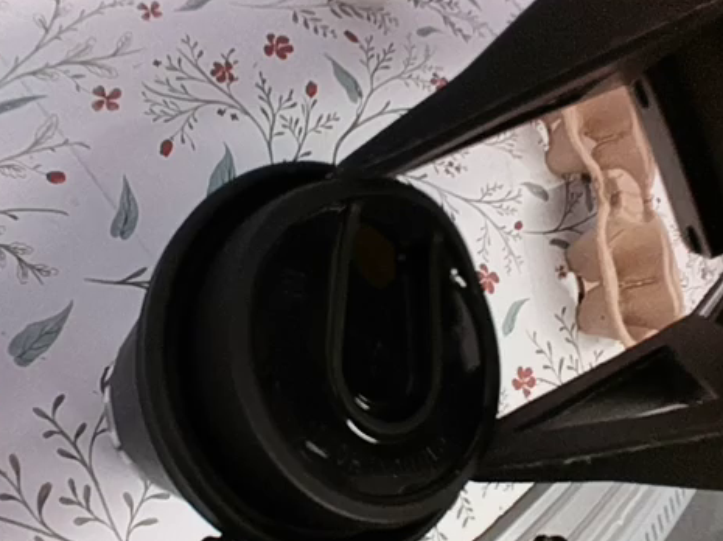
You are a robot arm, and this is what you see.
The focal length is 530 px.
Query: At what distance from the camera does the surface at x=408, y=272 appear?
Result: It's about 12 centimetres away.
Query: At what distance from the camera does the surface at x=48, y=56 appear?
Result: It's about 19 centimetres away.
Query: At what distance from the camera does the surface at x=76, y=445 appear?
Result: It's about 17 centimetres away.
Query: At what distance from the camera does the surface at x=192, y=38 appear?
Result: It's about 23 centimetres away.
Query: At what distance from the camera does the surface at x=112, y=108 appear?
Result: It's about 21 centimetres away.
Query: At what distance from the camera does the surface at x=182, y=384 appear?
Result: It's about 9 centimetres away.
